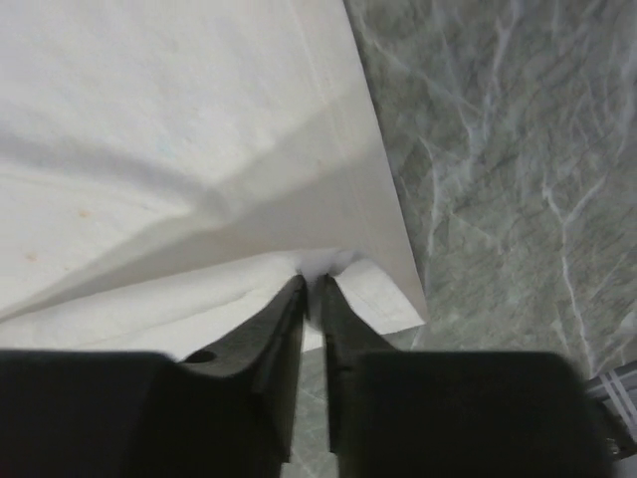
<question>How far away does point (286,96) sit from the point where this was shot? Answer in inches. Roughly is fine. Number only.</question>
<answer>7</answer>
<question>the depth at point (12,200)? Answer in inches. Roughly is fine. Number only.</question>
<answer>8</answer>
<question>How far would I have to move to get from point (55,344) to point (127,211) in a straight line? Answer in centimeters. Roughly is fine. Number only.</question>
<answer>13</answer>
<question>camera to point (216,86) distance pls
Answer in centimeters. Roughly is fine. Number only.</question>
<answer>18</answer>
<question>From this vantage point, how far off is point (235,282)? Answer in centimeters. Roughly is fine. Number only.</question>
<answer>23</answer>
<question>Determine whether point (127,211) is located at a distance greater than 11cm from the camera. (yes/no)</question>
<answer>yes</answer>
